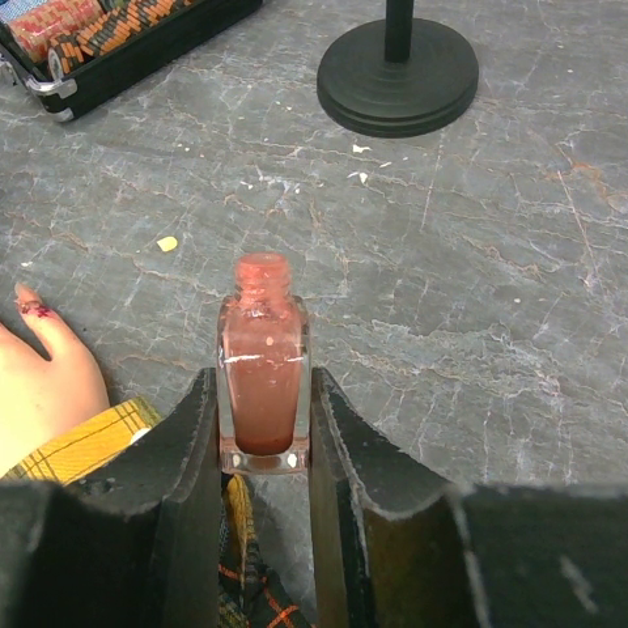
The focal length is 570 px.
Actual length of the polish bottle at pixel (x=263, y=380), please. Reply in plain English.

It's 0.048 m long.

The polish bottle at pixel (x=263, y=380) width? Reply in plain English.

Probably around 0.019 m.

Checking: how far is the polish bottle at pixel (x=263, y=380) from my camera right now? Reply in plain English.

0.119 m or so.

